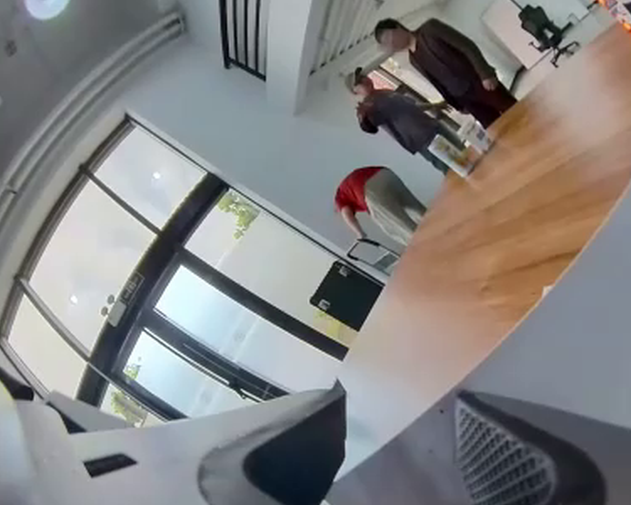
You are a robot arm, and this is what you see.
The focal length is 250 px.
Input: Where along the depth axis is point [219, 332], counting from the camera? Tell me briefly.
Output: Point [219, 332] lies at roughly 283.7 cm from the camera.
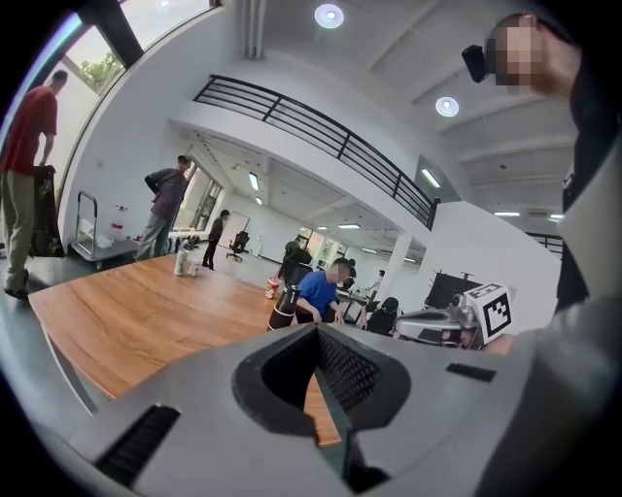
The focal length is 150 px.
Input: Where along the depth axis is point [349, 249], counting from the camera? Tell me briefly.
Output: Point [349, 249] lies at roughly 591.4 cm from the camera.
